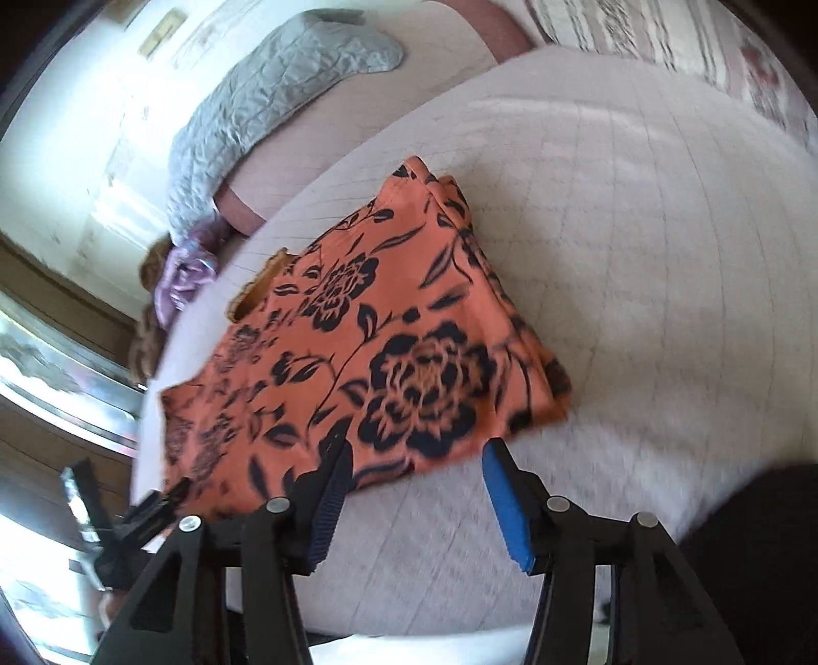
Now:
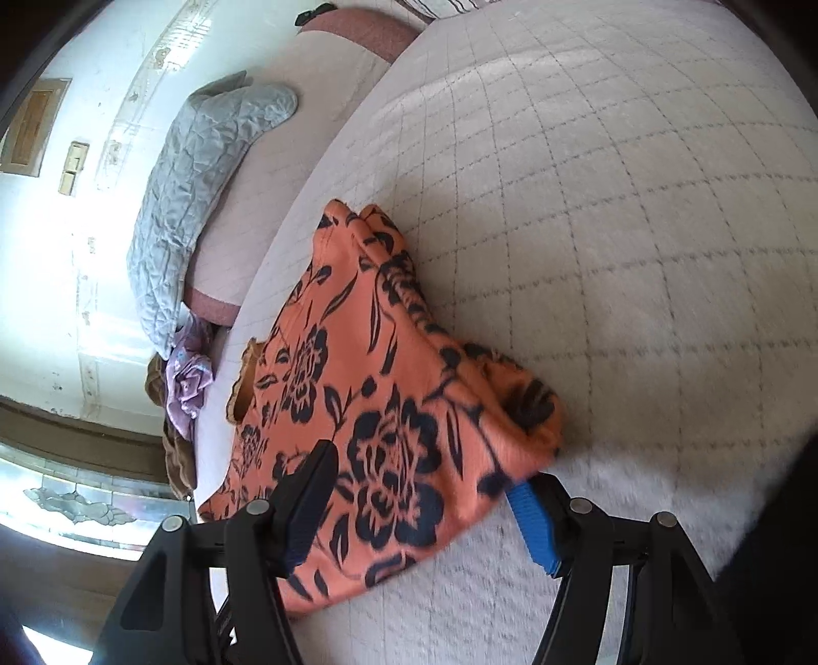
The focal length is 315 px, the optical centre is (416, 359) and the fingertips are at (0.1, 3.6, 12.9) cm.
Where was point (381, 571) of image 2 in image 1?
[369, 476]
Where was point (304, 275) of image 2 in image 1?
[362, 210]
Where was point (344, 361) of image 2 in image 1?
[390, 289]
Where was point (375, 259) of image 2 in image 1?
[454, 220]
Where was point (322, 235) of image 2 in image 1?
[395, 182]
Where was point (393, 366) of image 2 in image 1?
[449, 308]
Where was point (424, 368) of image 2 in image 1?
[489, 321]
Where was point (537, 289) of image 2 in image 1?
[569, 291]
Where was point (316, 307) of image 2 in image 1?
[368, 239]
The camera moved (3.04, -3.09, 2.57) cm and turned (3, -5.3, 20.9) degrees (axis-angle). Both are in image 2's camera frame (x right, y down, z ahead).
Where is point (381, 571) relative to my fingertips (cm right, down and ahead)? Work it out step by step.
Same point in image 1: (369, 476)
Lens distortion: too large to triangulate
Depth by eye ≈ 12.5 cm
Right of the camera ≈ -1.7 cm
Down from the camera ≈ 10.1 cm
From the fingertips = (right, down, depth) - fingertips = (-1.7, 10.1, 12.5) - (0.1, 3.6, 12.9) = (-1.8, 6.5, -0.4) cm
If I closed now, would that point be between the fingertips? no
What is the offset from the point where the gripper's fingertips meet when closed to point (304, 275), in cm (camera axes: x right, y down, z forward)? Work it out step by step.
Same point in image 1: (362, 210)
Lens distortion: small
Corrected for the turn = (362, 210) rotated by (-3, 5.3, -20.9) degrees = (347, 254)
Shift in x = 347 - 304 = 43 px
Pixels from centre = 347 - 416 = -69 px
Depth = (focal length × move right - pixels from centre × move ahead) / shift = (315 × 3.04 - (-69) × 2.57) / 43 = (957.6 - (-177.33)) / 43 = 1134.93 / 43 = 26.4 cm
Right of the camera ≈ -10.0 cm
Down from the camera ≈ -7.5 cm
From the fingertips = (right, down, depth) - fingertips = (-10.0, -7.5, 26.4) - (0.1, 3.6, 12.9) = (-10.1, -11.1, 13.5) cm
If I closed now, would that point be between the fingertips? no
